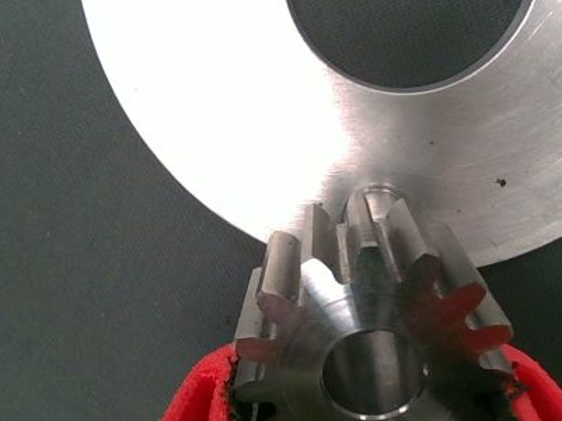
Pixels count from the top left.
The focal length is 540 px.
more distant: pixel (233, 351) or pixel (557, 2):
Pixel (557, 2)
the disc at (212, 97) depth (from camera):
0.127 metres
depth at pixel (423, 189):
0.125 metres
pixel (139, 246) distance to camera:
0.146 metres
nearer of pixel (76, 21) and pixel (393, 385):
Pixel (393, 385)
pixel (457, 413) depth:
0.078 metres
